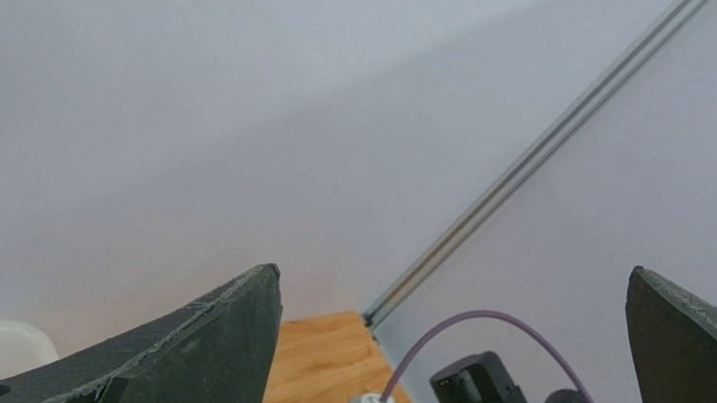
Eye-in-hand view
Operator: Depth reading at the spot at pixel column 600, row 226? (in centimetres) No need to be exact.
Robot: 103 cm.
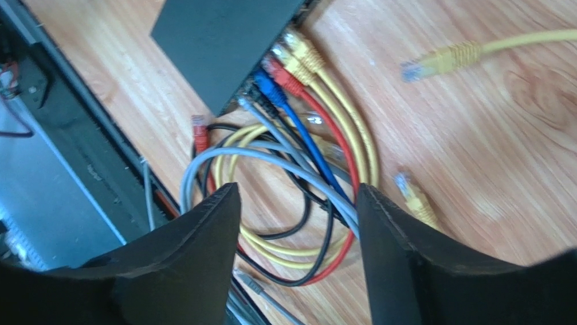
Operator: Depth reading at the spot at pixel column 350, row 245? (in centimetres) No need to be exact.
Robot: 30 cm.
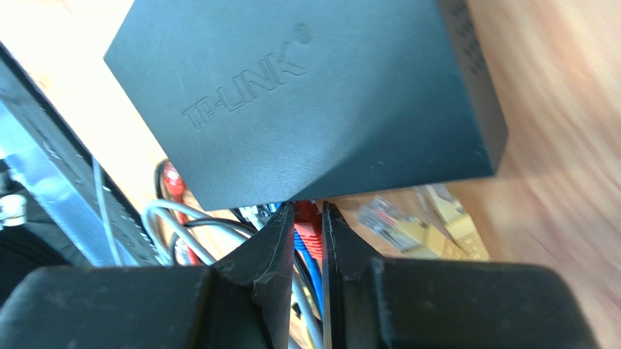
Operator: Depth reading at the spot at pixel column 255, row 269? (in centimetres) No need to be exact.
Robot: 7 cm.
